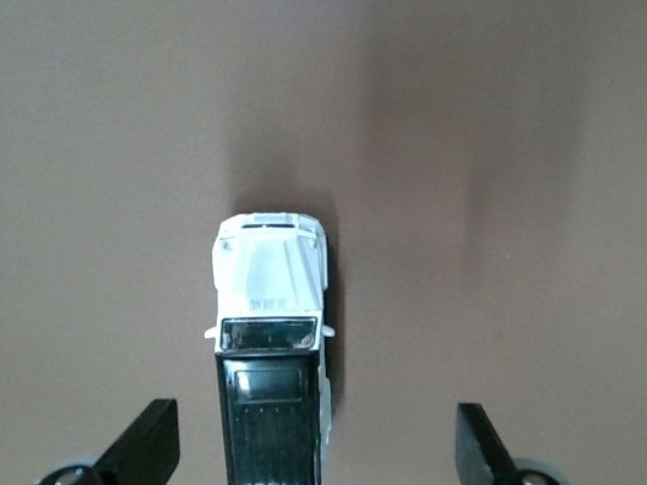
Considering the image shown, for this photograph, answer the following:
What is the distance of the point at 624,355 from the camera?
0.248 metres

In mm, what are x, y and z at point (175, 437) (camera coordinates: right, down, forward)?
(-47, 62, 154)

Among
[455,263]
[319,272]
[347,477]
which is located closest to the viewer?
[319,272]

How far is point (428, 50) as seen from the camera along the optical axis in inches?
8.36

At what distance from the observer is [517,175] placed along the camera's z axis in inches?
8.91

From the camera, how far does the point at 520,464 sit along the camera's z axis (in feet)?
0.868

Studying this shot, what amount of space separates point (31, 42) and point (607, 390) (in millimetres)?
338

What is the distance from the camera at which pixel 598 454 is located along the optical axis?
0.265 m

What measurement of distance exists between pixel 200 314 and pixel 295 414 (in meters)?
0.079

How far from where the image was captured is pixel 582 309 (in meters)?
0.243

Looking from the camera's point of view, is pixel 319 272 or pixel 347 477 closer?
pixel 319 272

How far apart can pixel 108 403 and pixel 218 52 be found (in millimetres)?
193

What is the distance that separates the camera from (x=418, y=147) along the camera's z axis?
0.224m

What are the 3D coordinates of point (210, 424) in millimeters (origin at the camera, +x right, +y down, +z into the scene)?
(-62, 101, 266)

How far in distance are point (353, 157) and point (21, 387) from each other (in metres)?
0.216

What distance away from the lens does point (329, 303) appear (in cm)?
24.5

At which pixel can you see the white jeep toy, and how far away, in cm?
[268, 348], 19.7 cm
